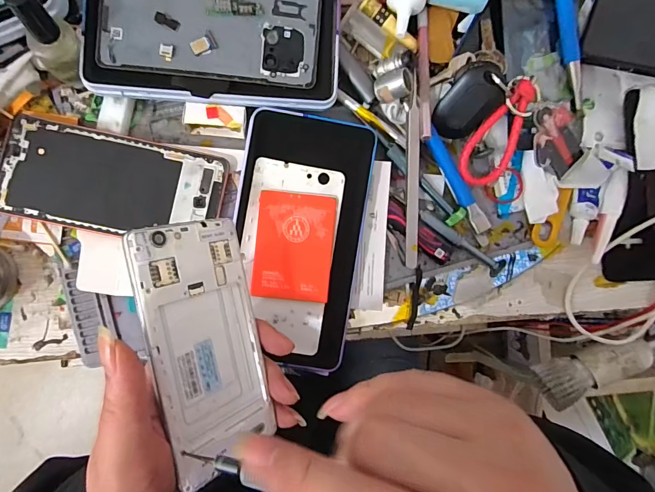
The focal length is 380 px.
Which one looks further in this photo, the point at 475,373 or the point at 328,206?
the point at 475,373

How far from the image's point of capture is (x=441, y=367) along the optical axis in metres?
1.07

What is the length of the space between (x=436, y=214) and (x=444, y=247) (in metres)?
0.03

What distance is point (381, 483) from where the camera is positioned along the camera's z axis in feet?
0.39

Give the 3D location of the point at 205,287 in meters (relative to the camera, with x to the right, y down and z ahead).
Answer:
(-0.072, 0.024, 0.214)

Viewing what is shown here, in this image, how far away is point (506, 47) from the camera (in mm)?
317

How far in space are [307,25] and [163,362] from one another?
0.846ft

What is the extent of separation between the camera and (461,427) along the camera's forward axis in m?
0.14

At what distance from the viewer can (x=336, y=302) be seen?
11.40 inches

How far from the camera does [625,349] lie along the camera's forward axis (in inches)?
15.32

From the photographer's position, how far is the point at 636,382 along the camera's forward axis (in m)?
0.52

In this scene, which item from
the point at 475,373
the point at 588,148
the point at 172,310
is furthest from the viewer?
the point at 475,373

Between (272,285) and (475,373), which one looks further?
(475,373)

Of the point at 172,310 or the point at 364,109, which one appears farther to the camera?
the point at 364,109

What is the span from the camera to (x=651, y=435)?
0.82 meters

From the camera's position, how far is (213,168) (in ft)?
0.93

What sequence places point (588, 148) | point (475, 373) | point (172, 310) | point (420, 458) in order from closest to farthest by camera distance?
point (420, 458), point (172, 310), point (588, 148), point (475, 373)

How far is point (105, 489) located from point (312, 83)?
280mm

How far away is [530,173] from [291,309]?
9.17 inches

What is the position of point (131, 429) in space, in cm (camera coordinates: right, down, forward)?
(-8.9, 8.3, 16.3)

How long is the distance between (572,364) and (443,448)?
34.1cm

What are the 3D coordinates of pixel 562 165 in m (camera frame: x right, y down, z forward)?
(0.192, -0.067, 0.332)

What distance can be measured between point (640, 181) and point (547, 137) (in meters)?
0.10
